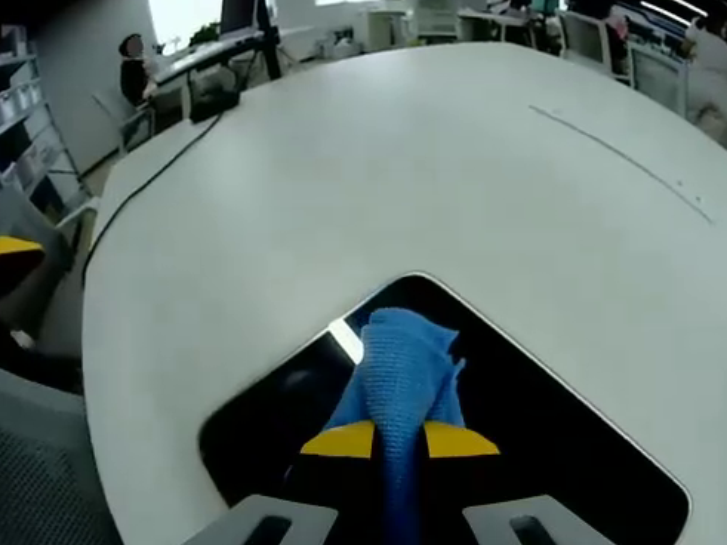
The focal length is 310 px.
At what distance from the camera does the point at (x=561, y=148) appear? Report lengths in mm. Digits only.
265
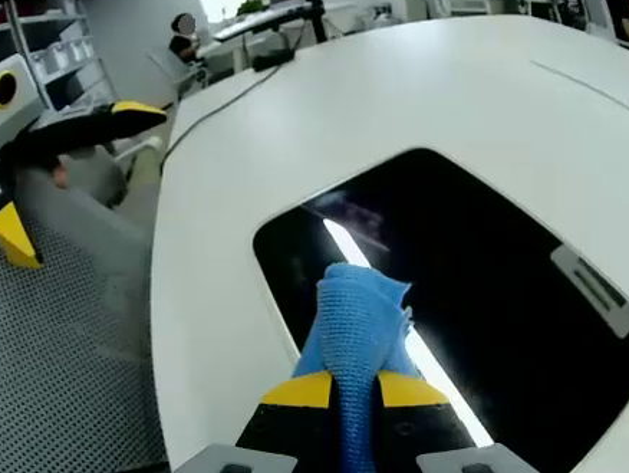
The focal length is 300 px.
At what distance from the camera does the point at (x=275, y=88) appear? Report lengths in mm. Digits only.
451
